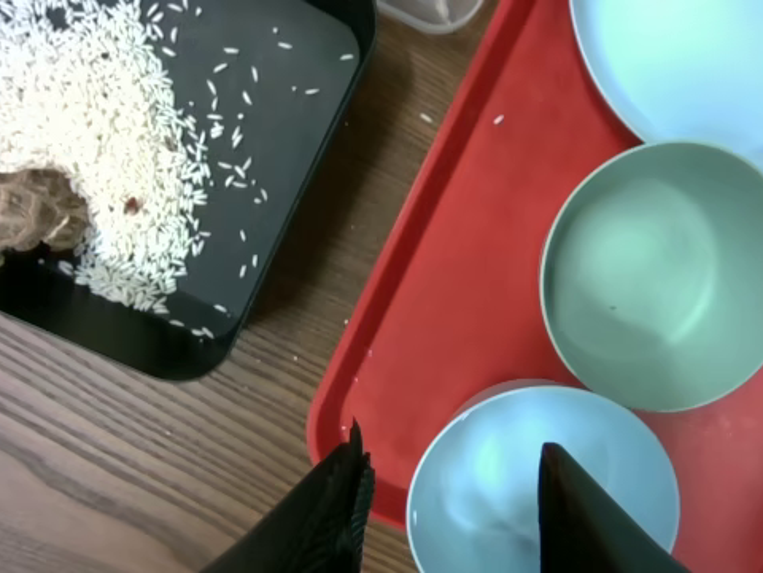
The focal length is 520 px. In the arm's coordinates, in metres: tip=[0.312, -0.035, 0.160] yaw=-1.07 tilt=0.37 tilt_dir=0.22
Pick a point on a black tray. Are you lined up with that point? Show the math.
Black tray: at (296, 110)
Spot straight below the gripper: (416, 320)
Gap right in the picture ≈ -0.057 m
Gap up in the picture ≈ 0.101 m
Picture right, in the arm's axes = (cos(yaw), sin(yaw)) = (cos(-1.07), sin(-1.07)) = (0.480, -0.877)
Picture up, in the arm's axes = (-sin(yaw), cos(yaw)) = (0.877, 0.480)
Move = gap right × picture right + gap up × picture up = -0.057 × (0.480, -0.877) + 0.101 × (0.877, 0.480) = (0.061, 0.098) m
Goal = tip + move = (0.312, -0.035) + (0.061, 0.098) = (0.373, 0.063) m
Distance to move = √(0.061² + 0.098²) = 0.115 m
Lined up (within 0.02 m)? 0.115 ≥ 0.02, so no
